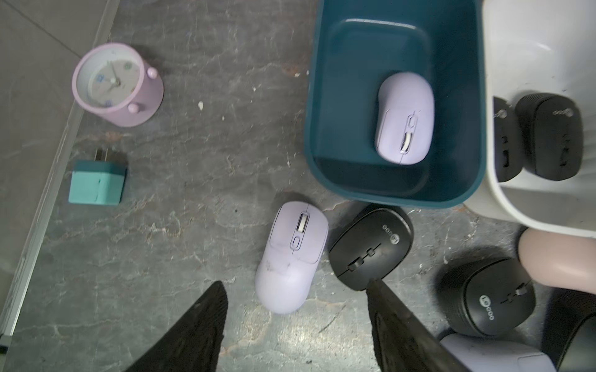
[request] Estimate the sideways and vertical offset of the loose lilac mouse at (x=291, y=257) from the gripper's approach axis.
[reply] Left: 0.5 cm, down: 6.6 cm
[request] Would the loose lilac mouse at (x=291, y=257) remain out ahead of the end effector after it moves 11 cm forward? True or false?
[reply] False
